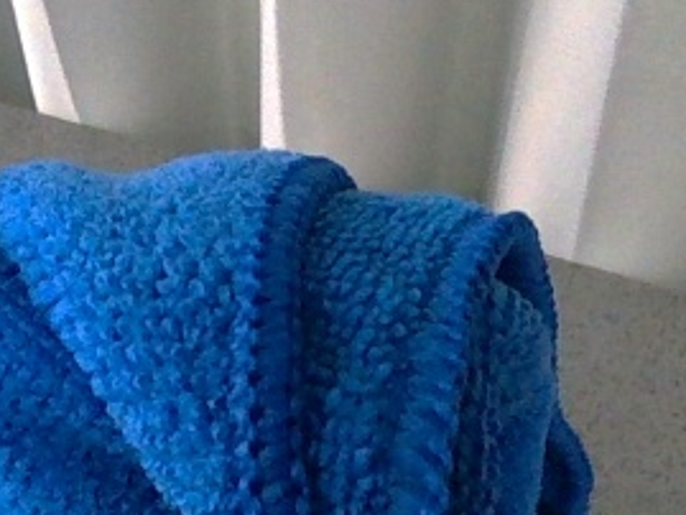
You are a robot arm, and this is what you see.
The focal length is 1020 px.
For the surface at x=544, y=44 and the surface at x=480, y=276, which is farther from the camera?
surface at x=544, y=44
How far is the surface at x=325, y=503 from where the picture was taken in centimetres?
7.6
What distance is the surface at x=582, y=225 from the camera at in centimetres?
53.2
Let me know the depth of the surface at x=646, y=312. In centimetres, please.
52.3
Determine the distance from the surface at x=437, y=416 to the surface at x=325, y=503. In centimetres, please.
1.2
